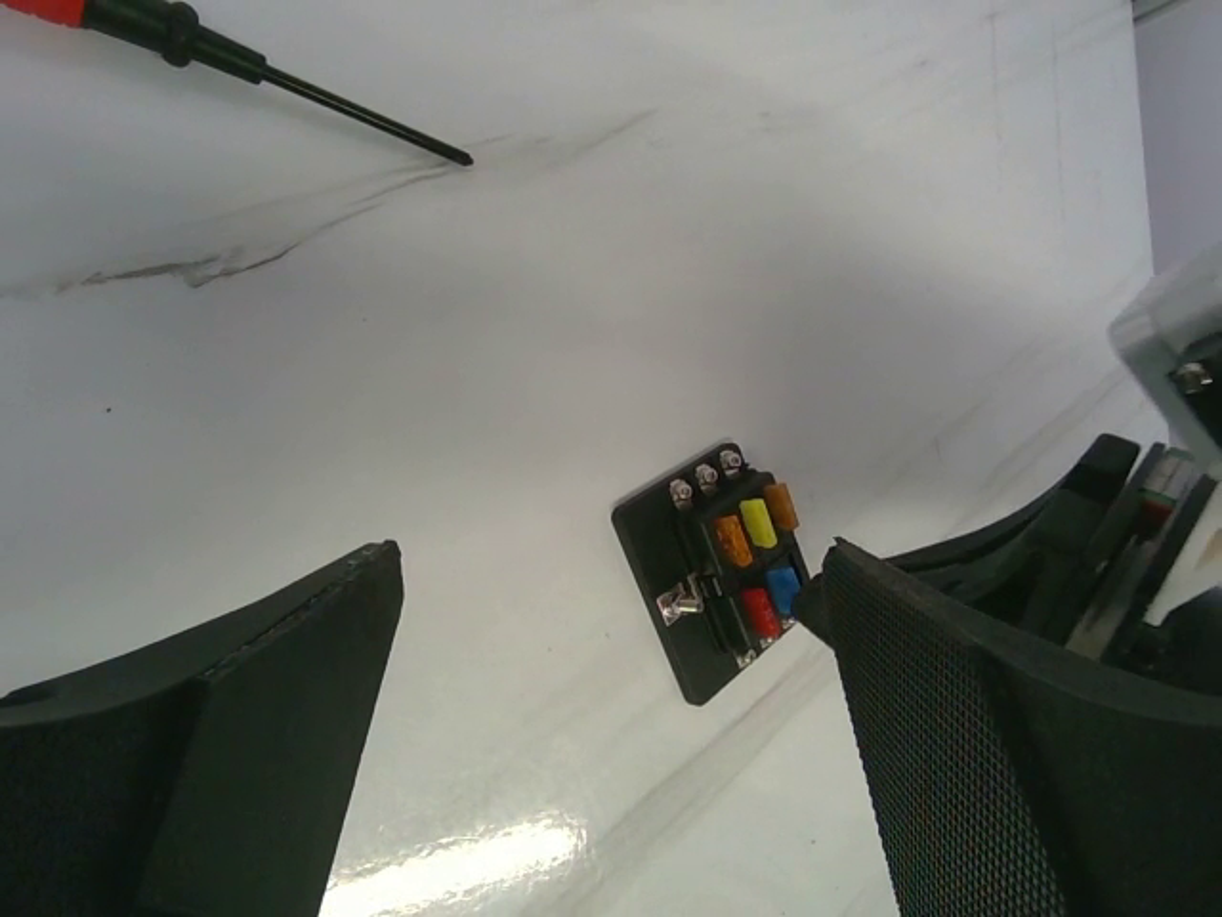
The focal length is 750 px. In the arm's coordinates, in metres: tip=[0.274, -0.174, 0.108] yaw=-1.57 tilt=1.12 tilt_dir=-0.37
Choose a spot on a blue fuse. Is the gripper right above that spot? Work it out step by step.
Blue fuse: pixel (783, 581)
Where the gripper would land: (398, 551)
Offset right in the image ≈ 0.136 m
Offset up in the image ≈ -0.012 m
Image right, in the arm's axes = (cos(yaw), sin(yaw)) = (cos(-1.57), sin(-1.57)) = (0.001, -1.000)
Image up, in the arm's axes = (-sin(yaw), cos(yaw)) = (1.000, 0.001)
Move = offset right × image right + offset up × image up = 0.136 × (0.001, -1.000) + (-0.012) × (1.000, 0.001) = (-0.012, -0.136) m
Target = tip + move = (0.274, -0.174) + (-0.012, -0.136) = (0.262, -0.310) m
Distance to move = √((-0.012)² + (-0.136)²) = 0.137 m
Lined up (within 0.02 m)? 0.137 ≥ 0.02, so no
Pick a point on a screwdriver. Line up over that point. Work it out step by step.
Screwdriver: pixel (163, 27)
Where the gripper would land: (398, 551)
Offset right in the image ≈ -0.072 m
Offset up in the image ≈ 0.135 m
Image right, in the arm's axes = (cos(yaw), sin(yaw)) = (cos(-1.57), sin(-1.57)) = (0.001, -1.000)
Image up, in the arm's axes = (-sin(yaw), cos(yaw)) = (1.000, 0.001)
Move = offset right × image right + offset up × image up = -0.072 × (0.001, -1.000) + 0.135 × (1.000, 0.001) = (0.135, 0.072) m
Target = tip + move = (0.274, -0.174) + (0.135, 0.072) = (0.409, -0.102) m
Distance to move = √(0.135² + 0.072²) = 0.153 m
Lined up before the move (within 0.02 m)? 0.153 ≥ 0.02, so no
